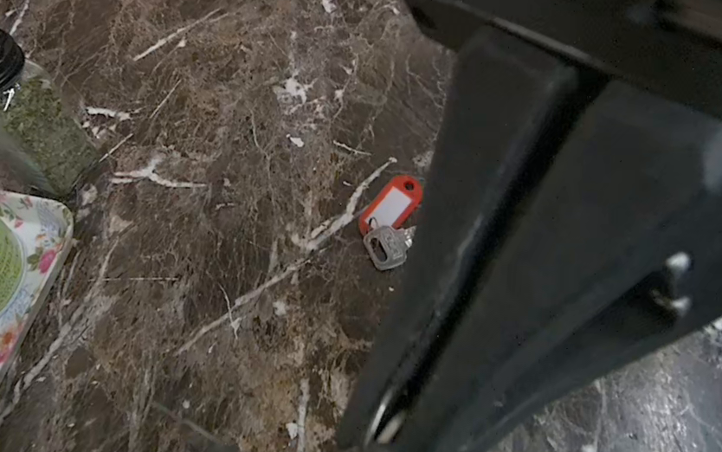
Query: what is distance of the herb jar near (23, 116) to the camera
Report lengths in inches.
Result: about 12.8 in
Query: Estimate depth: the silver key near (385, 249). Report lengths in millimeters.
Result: about 344 mm
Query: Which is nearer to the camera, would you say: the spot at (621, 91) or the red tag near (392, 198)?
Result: the spot at (621, 91)
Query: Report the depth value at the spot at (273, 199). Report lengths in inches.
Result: about 14.5 in
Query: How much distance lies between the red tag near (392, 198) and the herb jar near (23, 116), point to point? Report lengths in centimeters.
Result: about 22.8 cm
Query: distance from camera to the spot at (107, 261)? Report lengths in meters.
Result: about 0.354 m
